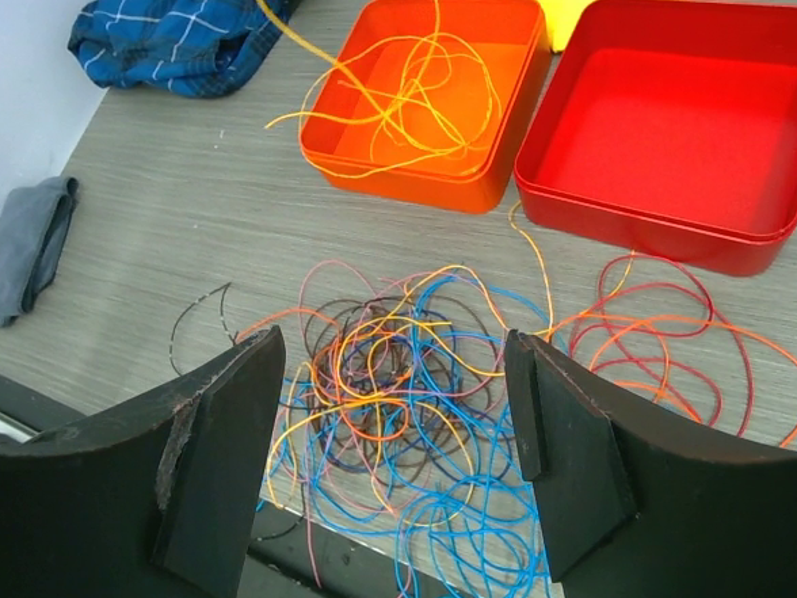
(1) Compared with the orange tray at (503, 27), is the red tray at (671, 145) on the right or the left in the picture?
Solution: right
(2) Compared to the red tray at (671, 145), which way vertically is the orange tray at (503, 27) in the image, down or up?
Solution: up
